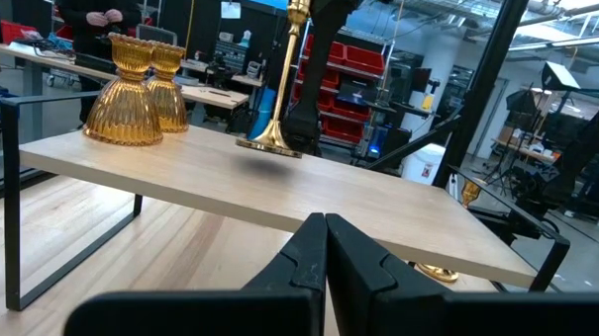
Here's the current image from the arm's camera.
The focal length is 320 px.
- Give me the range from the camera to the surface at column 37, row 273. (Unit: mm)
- 306mm
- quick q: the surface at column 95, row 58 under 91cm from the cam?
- no
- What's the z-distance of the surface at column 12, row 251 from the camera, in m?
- 0.249m
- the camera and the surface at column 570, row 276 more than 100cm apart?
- yes
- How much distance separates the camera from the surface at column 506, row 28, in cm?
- 65.0cm
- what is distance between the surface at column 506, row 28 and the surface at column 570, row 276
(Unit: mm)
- 2716mm
